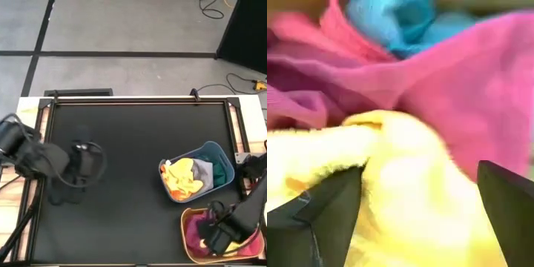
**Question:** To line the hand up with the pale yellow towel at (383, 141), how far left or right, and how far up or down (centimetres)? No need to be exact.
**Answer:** Before approaching the pale yellow towel at (383, 141), the arm must first move 2 centimeters to the left and 2 centimeters up.

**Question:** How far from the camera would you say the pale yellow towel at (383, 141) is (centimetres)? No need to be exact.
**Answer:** The pale yellow towel at (383, 141) lies at roughly 10 centimeters from the camera.

